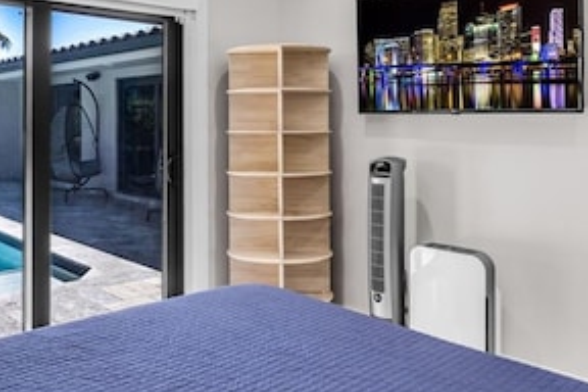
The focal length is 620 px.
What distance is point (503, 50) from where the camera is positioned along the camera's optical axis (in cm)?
302

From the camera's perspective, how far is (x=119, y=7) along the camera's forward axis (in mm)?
3237

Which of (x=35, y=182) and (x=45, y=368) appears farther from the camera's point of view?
(x=35, y=182)

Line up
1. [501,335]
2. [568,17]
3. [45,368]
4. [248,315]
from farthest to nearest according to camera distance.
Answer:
1. [501,335]
2. [568,17]
3. [248,315]
4. [45,368]

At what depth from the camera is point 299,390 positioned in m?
1.51

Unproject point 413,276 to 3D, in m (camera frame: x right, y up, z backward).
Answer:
(0.57, -0.39, -3.25)

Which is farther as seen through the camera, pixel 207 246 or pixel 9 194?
pixel 207 246

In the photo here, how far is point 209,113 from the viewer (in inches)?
145

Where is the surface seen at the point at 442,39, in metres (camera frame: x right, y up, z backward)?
(0.74, 0.81, -3.23)

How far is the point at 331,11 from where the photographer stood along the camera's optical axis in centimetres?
383

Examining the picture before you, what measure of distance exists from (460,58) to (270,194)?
125 centimetres

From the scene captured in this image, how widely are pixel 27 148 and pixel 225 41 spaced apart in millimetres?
1419

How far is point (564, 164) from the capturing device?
306 centimetres

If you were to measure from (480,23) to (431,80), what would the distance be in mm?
379

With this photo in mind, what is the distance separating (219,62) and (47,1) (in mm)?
1149

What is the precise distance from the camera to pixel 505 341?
3345mm

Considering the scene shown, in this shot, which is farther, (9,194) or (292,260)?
(292,260)

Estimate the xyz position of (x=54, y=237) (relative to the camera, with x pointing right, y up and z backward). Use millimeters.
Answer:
(-1271, -222, -3147)

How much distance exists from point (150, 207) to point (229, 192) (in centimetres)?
49

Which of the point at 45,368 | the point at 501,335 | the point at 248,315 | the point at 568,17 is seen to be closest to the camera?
the point at 45,368

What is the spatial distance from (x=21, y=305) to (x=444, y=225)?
2.26 meters

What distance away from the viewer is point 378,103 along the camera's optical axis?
11.6ft

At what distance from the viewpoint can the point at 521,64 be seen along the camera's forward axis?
9.79 feet
